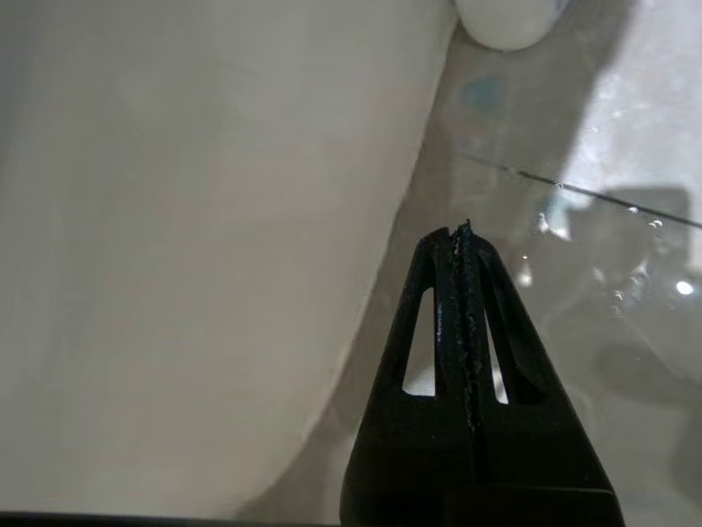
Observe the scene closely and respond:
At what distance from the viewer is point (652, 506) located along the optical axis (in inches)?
9.29

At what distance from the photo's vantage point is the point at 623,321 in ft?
0.760

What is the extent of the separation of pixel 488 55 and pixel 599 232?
0.327 ft

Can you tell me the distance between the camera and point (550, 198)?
0.776 feet

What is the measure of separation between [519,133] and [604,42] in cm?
5.5

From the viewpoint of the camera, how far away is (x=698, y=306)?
0.222m

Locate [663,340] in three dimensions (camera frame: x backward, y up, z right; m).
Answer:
(-0.227, -0.037, 0.148)

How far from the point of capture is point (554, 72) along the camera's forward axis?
0.755 feet

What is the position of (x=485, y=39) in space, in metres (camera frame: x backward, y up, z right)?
(-0.230, 0.103, 0.062)

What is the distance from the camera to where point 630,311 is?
0.231 meters

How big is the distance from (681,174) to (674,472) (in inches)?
5.67

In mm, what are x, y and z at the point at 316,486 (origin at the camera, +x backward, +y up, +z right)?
(-290, -126, -19)

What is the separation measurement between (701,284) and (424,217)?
0.135m

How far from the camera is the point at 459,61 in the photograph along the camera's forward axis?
242mm

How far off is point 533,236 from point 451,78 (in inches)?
3.41

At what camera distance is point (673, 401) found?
22.9cm

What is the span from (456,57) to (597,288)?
0.130 metres

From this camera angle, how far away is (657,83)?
21.8 cm
